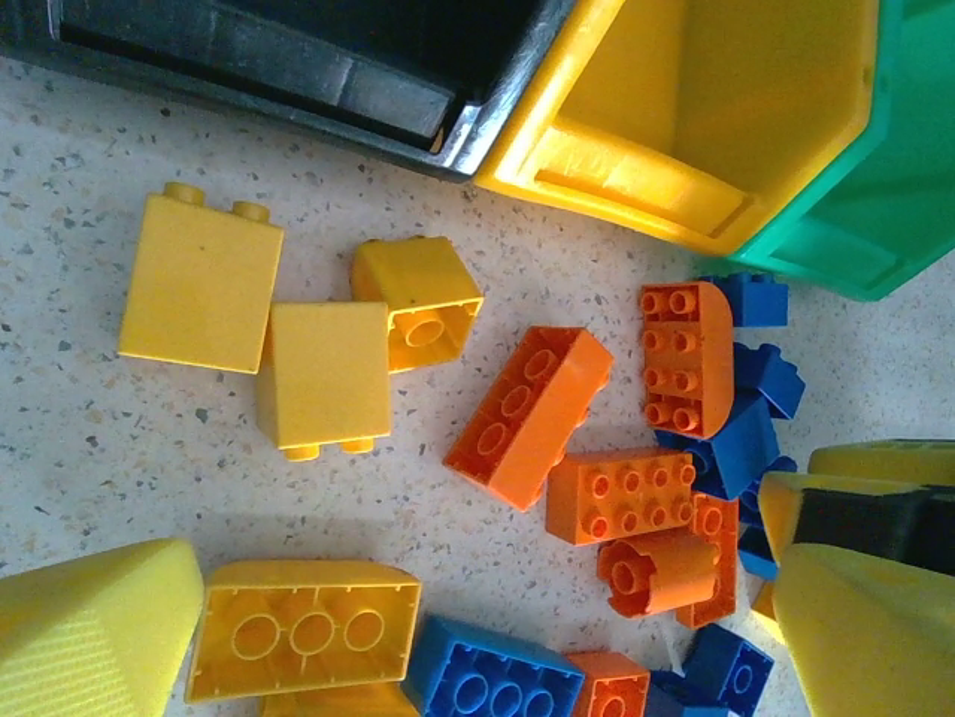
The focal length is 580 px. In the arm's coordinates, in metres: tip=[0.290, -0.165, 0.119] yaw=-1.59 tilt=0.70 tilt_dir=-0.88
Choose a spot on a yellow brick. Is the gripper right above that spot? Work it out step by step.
Yellow brick: at (206, 262)
Where the gripper would land: (305, 452)
Gap right in the picture ≈ -0.031 m
Gap up in the picture ≈ 0.054 m
Picture right, in the arm's axes = (cos(yaw), sin(yaw)) = (cos(-1.59), sin(-1.59)) = (-0.019, -1.000)
Picture up, in the arm's axes = (-sin(yaw), cos(yaw)) = (1.000, -0.019)
Move = gap right · picture right + gap up · picture up = -0.031 · (-0.019, -1.000) + 0.054 · (1.000, -0.019) = (0.055, 0.030) m
Target = tip + move = (0.290, -0.165) + (0.055, 0.030) = (0.345, -0.135) m
Distance to move = √(0.055² + 0.030²) = 0.063 m
Lined up (within 0.02 m)? 0.063 ≥ 0.02, so no
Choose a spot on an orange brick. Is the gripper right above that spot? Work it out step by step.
Orange brick: at (615, 493)
Where the gripper would land: (305, 452)
Gap right in the picture ≈ 0.115 m
Gap up in the picture ≈ -0.025 m
Picture right, in the arm's axes = (cos(yaw), sin(yaw)) = (cos(-1.59), sin(-1.59)) = (-0.019, -1.000)
Picture up, in the arm's axes = (-sin(yaw), cos(yaw)) = (1.000, -0.019)
Move = gap right · picture right + gap up · picture up = 0.115 · (-0.019, -1.000) + (-0.025) · (1.000, -0.019) = (-0.027, -0.115) m
Target = tip + move = (0.290, -0.165) + (-0.027, -0.115) = (0.263, -0.280) m
Distance to move = √((-0.027)² + (-0.115)²) = 0.118 m
Lined up (within 0.02 m)? 0.118 ≥ 0.02, so no
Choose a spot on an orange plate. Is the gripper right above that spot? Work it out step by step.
Orange plate: at (688, 317)
Where the gripper would land: (305, 452)
Gap right in the picture ≈ 0.149 m
Gap up in the picture ≈ 0.045 m
Picture right, in the arm's axes = (cos(yaw), sin(yaw)) = (cos(-1.59), sin(-1.59)) = (-0.019, -1.000)
Picture up, in the arm's axes = (-sin(yaw), cos(yaw)) = (1.000, -0.019)
Move = gap right · picture right + gap up · picture up = 0.149 · (-0.019, -1.000) + 0.045 · (1.000, -0.019) = (0.042, -0.150) m
Target = tip + move = (0.290, -0.165) + (0.042, -0.150) = (0.332, -0.315) m
Distance to move = √(0.042² + (-0.150)²) = 0.156 m
Lined up (within 0.02 m)? 0.156 ≥ 0.02, so no
